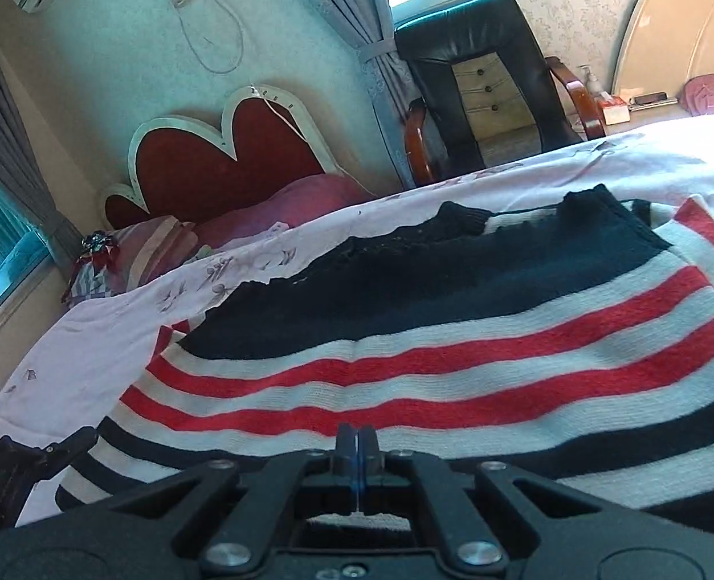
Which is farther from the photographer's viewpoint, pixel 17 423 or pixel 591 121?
pixel 591 121

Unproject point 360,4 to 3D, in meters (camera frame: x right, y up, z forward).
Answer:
(0.011, 0.941, 1.163)

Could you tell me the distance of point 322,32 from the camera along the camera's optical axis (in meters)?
1.379

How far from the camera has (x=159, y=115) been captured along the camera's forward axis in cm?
173.9

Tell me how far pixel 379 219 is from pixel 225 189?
158.9 cm

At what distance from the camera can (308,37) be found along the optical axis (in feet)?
4.588

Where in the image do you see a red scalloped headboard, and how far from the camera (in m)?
(217, 168), 1.780 m

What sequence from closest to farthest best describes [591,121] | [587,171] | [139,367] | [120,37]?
[587,171], [139,367], [591,121], [120,37]

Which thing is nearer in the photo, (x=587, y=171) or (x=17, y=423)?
(x=587, y=171)

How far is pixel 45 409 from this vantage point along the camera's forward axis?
0.518 meters

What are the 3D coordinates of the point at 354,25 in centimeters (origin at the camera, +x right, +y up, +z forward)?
(-0.7, 88.5, 121.6)

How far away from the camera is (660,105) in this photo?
108.7 cm

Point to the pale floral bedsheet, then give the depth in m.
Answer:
[98,338], 0.631 m

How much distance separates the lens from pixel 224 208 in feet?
6.236

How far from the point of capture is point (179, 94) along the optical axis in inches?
64.71

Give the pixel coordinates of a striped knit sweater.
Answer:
(480,356)

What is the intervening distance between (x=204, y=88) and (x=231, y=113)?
0.650 ft

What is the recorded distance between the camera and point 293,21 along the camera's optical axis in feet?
4.469

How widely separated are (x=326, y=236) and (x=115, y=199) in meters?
2.085

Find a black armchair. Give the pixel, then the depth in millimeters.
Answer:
(480,77), 1224 millimeters

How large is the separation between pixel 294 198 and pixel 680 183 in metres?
1.426
